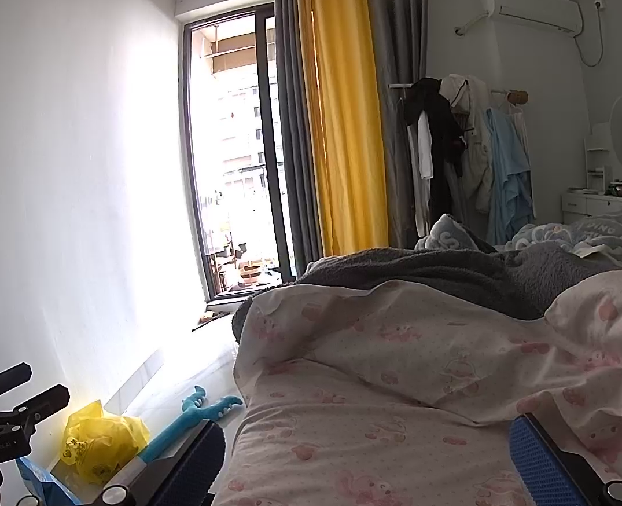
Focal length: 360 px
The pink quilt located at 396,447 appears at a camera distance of 0.34 m.
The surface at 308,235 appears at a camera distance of 2.18 m.
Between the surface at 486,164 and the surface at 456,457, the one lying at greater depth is the surface at 486,164.
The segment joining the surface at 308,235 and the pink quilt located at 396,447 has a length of 1.87 m.
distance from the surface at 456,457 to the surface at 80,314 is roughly 1.40 m
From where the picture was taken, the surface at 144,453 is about 0.95 m away.
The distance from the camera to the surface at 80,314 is 1.19 m.
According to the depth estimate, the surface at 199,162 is 2.56 m from the camera.
